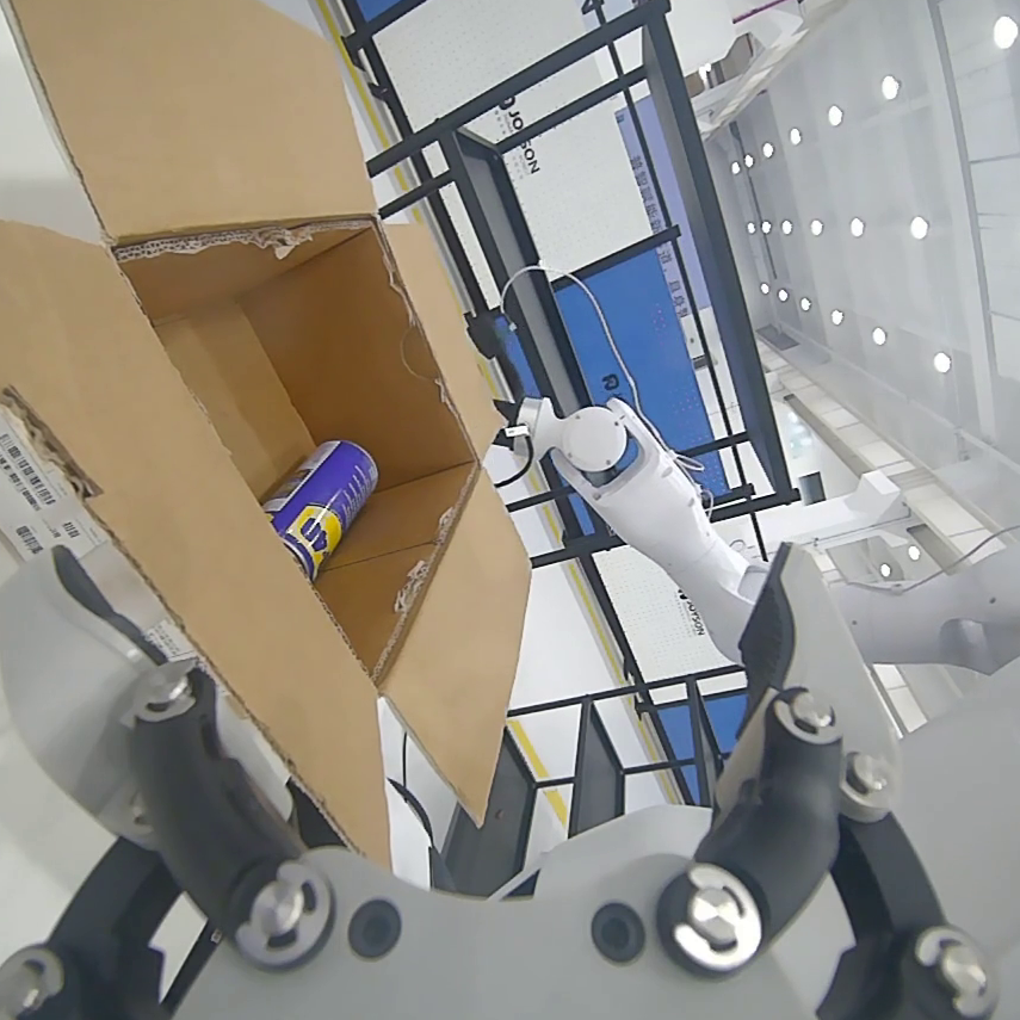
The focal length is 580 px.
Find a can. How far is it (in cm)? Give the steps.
Position in the image: (320, 498)
Edge pixels: (287, 481), (353, 525)
Size in pixels = sqrt((353 - 287)^2 + (525 - 481)^2) = 79 px
Physical size: about 6.1 cm
Distance = focal length * physical size / size in pixels = 580 * 6.1 / 79 = 44.8 cm
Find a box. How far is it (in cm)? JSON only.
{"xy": [186, 88], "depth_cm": 25.7}
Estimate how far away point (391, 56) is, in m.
2.649
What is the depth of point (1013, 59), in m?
3.181
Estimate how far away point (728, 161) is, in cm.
547.2
